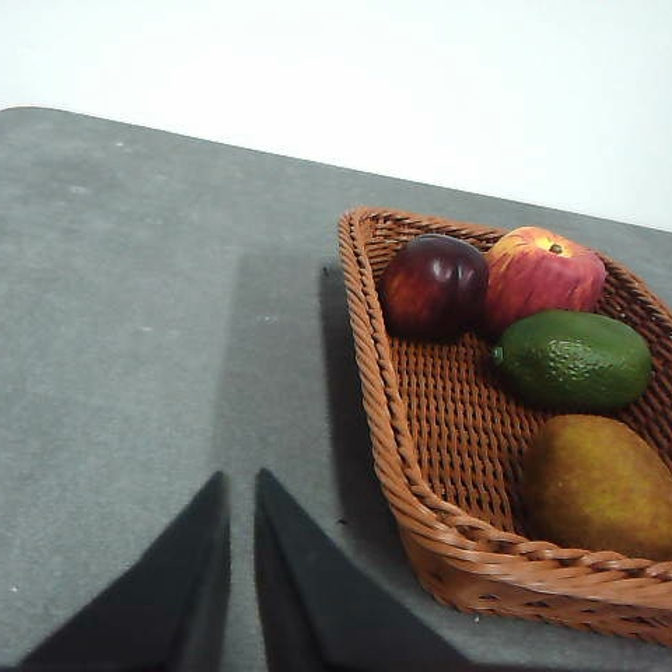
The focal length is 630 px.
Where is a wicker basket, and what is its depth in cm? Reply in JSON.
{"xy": [388, 422], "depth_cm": 24.4}
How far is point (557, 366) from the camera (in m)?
0.33
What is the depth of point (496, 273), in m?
0.38
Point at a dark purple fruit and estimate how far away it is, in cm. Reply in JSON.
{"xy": [436, 284], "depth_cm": 36.5}
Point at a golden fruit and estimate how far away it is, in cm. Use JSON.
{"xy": [599, 486], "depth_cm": 24.7}
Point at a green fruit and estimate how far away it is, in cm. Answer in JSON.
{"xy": [571, 359], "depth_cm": 33.0}
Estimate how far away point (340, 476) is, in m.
0.30
